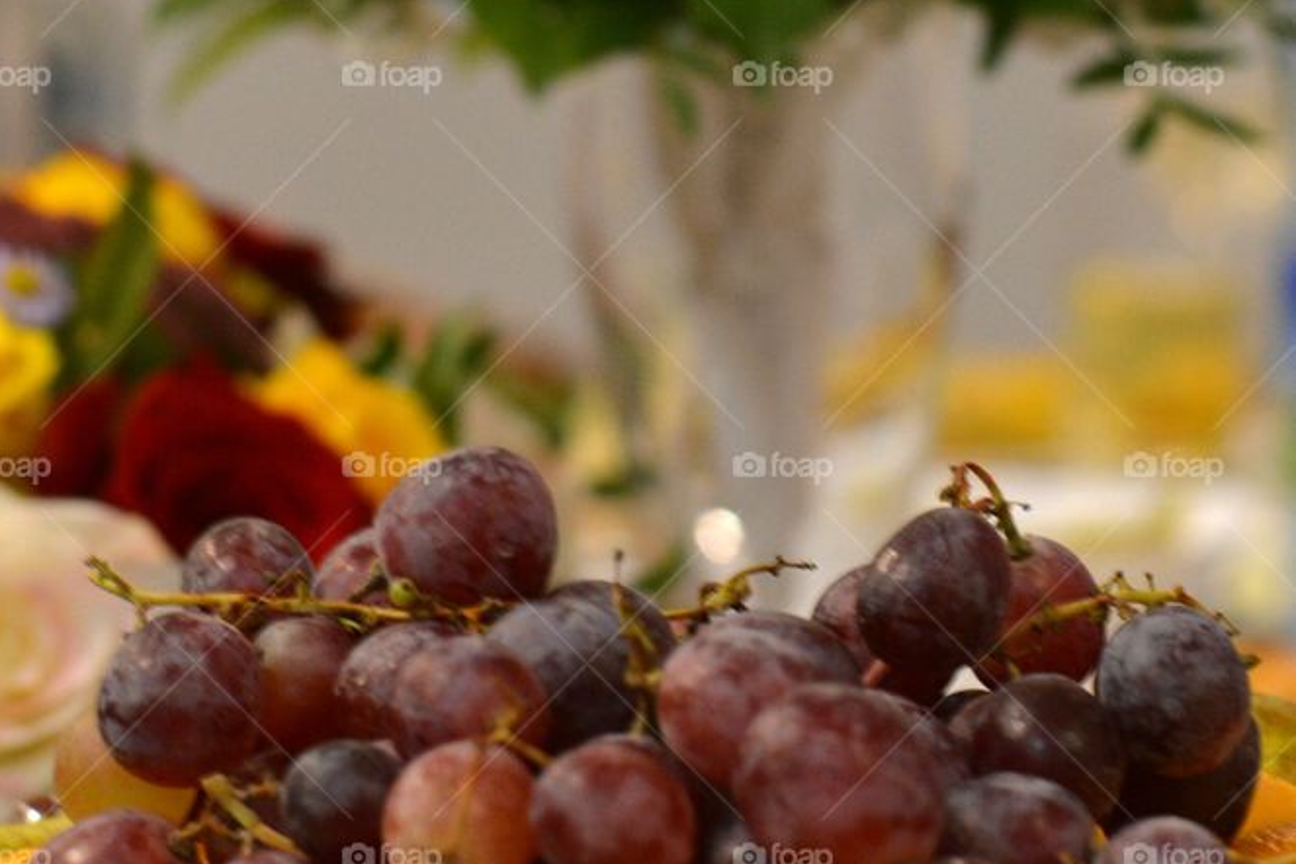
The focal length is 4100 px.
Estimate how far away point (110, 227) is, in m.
1.029
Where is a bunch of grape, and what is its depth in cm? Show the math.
Position in the image: (659, 790)
Edge pixels: (67, 790), (1250, 790)
Size in the image = 1250 − 67 = 1183 px
Actual size ≈ 17.1 cm
Distance = focal length × actual size ÷ size in the image = 4100 × 17.1 ÷ 1183 = 59.3 cm
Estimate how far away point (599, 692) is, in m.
0.609
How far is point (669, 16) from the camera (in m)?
1.171
